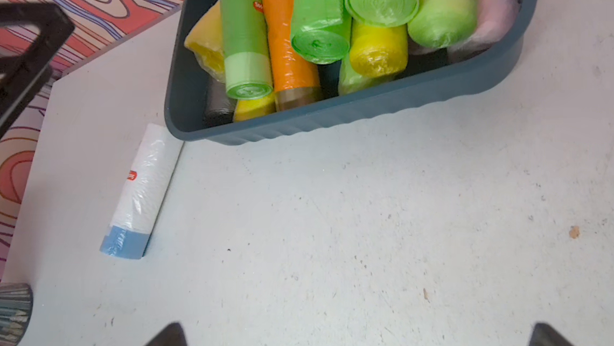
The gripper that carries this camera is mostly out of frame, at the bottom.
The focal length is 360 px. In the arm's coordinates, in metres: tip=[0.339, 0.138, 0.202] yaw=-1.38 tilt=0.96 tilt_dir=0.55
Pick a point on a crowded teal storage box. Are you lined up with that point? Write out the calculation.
Crowded teal storage box: at (433, 80)
Where the gripper would land if lowered straight down: (481, 323)
Offset right in the image ≈ -0.001 m
Offset up in the image ≈ 0.139 m
Image right, in the arm's axes = (cos(yaw), sin(yaw)) = (cos(-1.38), sin(-1.38)) = (0.190, -0.982)
Image up, in the arm's axes = (-sin(yaw), cos(yaw)) = (0.982, 0.190)
Move = offset right × image right + offset up × image up = -0.001 × (0.190, -0.982) + 0.139 × (0.982, 0.190) = (0.136, 0.027) m
Target = tip + move = (0.339, 0.138) + (0.136, 0.027) = (0.475, 0.165) m
Distance to move = √(0.136² + 0.027²) = 0.139 m
Lined up (within 0.02 m)? 0.139 ≥ 0.02, so no
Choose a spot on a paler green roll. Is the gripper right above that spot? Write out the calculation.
Paler green roll: at (246, 48)
Where the gripper would land if lowered straight down: (481, 323)
Offset right in the image ≈ -0.166 m
Offset up in the image ≈ 0.209 m
Image right, in the arm's axes = (cos(yaw), sin(yaw)) = (cos(-1.38), sin(-1.38)) = (0.190, -0.982)
Image up, in the arm's axes = (-sin(yaw), cos(yaw)) = (0.982, 0.190)
Move = offset right × image right + offset up × image up = -0.166 × (0.190, -0.982) + 0.209 × (0.982, 0.190) = (0.174, 0.203) m
Target = tip + move = (0.339, 0.138) + (0.174, 0.203) = (0.513, 0.341) m
Distance to move = √(0.174² + 0.203²) = 0.267 m
Lined up (within 0.02 m)? 0.267 ≥ 0.02, so no
